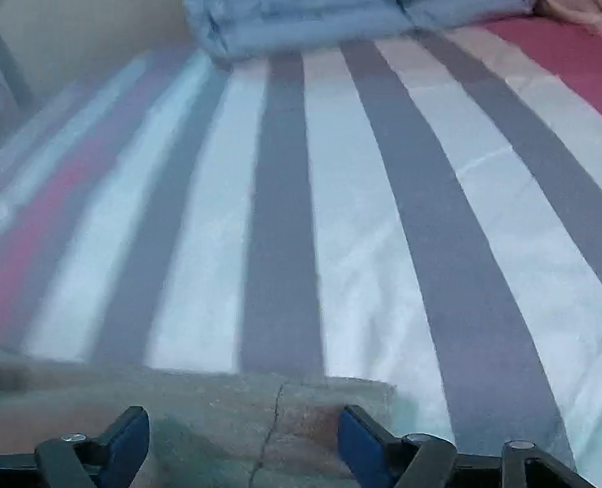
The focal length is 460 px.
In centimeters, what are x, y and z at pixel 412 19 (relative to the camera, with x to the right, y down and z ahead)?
(16.6, -32.3, 60.4)

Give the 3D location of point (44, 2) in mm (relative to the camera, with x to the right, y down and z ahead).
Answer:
(-853, -894, 1309)

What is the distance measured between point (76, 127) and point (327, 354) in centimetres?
64.6

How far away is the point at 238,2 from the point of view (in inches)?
24.07

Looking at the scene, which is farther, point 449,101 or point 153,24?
point 153,24

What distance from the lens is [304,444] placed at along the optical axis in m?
0.14

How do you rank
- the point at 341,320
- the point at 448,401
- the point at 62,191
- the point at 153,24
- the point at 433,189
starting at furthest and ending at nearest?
1. the point at 153,24
2. the point at 62,191
3. the point at 433,189
4. the point at 341,320
5. the point at 448,401

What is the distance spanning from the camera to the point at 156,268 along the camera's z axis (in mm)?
302

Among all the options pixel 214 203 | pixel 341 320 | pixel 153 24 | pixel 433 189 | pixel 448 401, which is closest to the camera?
pixel 448 401

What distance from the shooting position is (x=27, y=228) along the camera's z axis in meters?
0.42

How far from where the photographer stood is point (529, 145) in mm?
319

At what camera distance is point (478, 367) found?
0.623 feet

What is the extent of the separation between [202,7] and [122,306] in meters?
0.53

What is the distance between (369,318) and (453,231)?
80 mm

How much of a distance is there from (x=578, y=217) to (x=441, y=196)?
9.1cm

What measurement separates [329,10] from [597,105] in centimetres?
39.9

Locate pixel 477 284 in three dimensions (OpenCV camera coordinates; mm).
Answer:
(91, 19, 227)

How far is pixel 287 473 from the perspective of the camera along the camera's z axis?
5.21 inches

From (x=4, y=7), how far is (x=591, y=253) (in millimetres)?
1830

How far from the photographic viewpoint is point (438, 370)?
0.19 meters

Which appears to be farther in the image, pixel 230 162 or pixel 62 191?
pixel 62 191

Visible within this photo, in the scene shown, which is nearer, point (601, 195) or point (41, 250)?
point (601, 195)

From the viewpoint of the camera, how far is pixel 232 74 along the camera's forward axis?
629 millimetres
